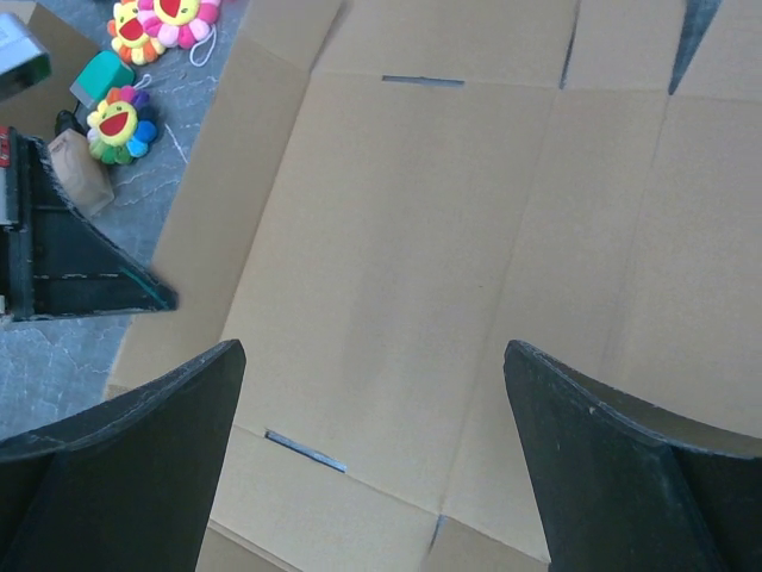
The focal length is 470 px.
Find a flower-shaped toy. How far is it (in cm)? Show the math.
Position in the image: (123, 131)
Opposite edges: (119, 89), (124, 164)
Size in pixels = sqrt((124 - 119)^2 + (164 - 89)^2) = 75 px
Actual size ≈ 6.7 cm
Distance = focal length * actual size / size in pixels = 470 * 6.7 / 75 = 42.0 cm
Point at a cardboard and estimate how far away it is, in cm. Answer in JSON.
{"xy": [400, 203], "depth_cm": 30.1}
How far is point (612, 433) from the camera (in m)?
0.082
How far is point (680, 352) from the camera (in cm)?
22.8
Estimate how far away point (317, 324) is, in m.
0.303
